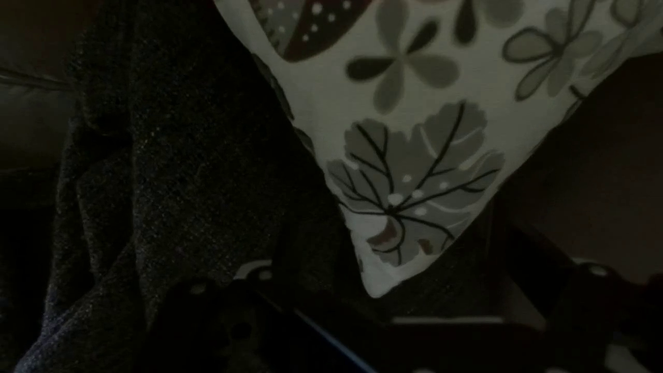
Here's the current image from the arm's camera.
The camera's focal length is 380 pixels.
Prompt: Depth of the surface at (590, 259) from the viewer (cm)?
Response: 31.9cm.

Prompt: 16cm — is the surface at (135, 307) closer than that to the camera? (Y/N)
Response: N.

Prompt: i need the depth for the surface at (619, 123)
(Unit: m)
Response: 0.321m.

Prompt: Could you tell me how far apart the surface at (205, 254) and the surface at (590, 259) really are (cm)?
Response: 30.9cm.

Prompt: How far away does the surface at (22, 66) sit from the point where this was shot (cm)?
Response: 36.1cm.

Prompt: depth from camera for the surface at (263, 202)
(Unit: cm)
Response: 28.3cm.

